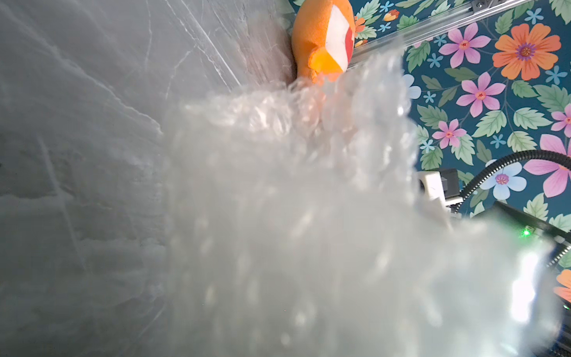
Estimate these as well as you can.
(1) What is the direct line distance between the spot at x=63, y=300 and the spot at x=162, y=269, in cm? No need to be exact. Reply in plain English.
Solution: Straight-line distance, the spot at x=63, y=300 to the spot at x=162, y=269: 4 centimetres.
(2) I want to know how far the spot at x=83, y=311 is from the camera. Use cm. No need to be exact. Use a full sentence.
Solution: The estimated depth of the spot at x=83, y=311 from the camera is 10 centimetres.
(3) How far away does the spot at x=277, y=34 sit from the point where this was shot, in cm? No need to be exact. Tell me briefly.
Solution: The spot at x=277, y=34 sits 36 centimetres from the camera.
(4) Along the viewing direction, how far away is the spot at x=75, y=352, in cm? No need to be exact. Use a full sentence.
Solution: The spot at x=75, y=352 lies at roughly 10 centimetres from the camera.
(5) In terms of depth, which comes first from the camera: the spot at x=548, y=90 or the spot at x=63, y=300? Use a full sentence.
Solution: Of the spot at x=548, y=90 and the spot at x=63, y=300, the one in front from the camera's view is the spot at x=63, y=300.
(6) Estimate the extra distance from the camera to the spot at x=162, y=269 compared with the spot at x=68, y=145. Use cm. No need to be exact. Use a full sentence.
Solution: Seen from the camera, the spot at x=162, y=269 lies further off than the spot at x=68, y=145 by about 3 centimetres.
